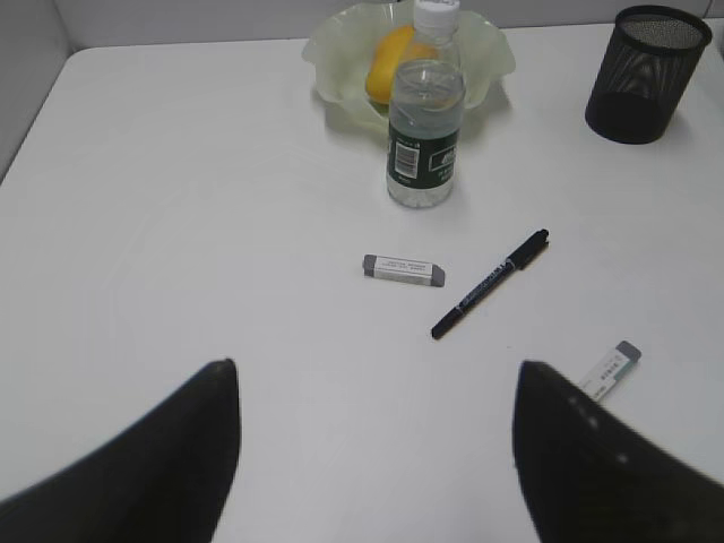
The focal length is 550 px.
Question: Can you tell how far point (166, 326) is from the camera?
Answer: It's roughly 41.6 centimeters from the lens.

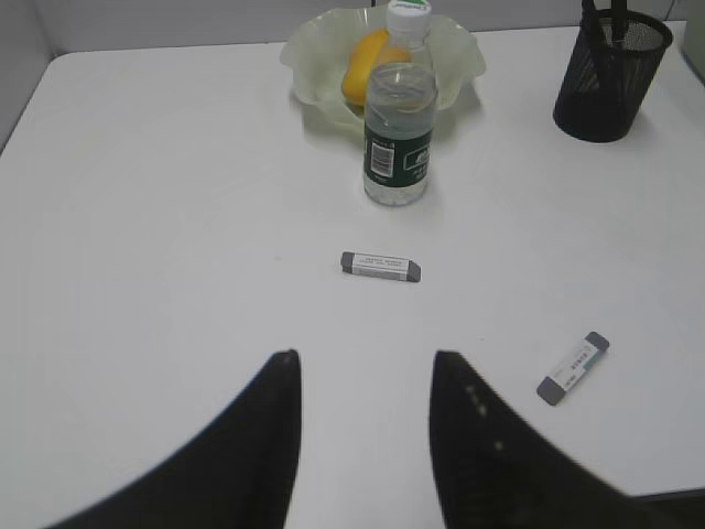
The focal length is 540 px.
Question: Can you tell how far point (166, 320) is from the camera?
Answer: It's roughly 41.2 centimeters from the lens.

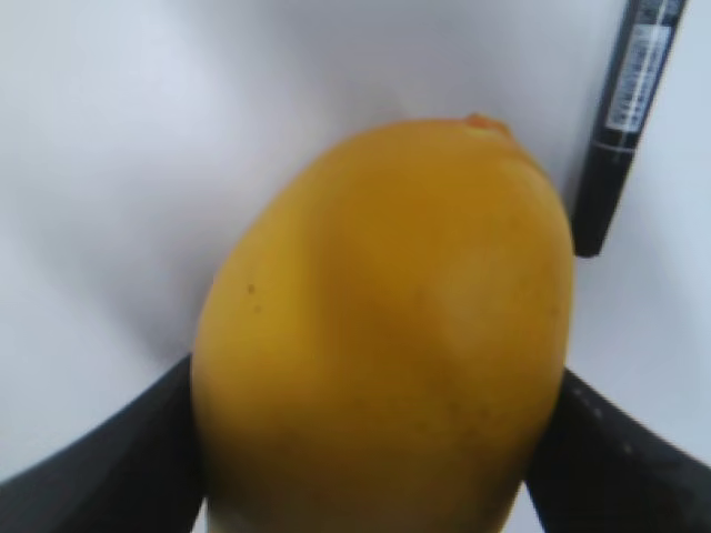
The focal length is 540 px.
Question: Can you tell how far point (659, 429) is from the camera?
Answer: It's roughly 17.0 centimeters from the lens.

